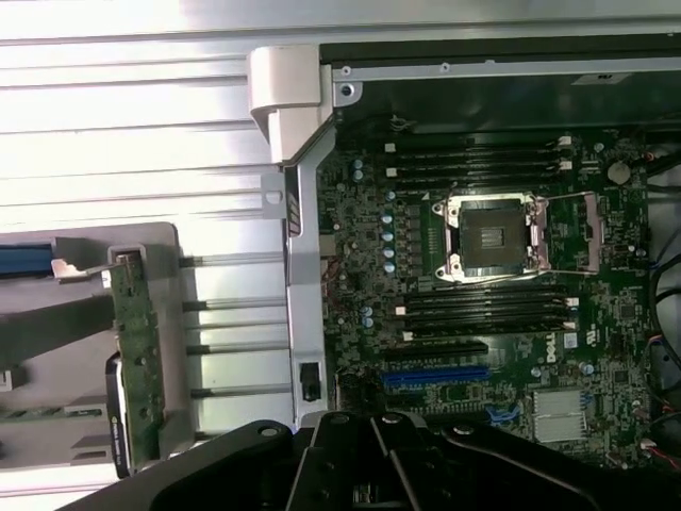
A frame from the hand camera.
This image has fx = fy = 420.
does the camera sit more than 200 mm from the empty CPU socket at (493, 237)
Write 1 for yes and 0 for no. 1
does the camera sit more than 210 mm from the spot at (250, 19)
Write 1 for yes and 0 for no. 1
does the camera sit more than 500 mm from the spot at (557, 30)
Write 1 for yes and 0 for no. 0
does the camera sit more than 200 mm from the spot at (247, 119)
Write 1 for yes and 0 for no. 1
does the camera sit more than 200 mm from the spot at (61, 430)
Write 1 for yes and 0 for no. 1
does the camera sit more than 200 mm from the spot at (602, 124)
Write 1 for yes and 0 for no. 1
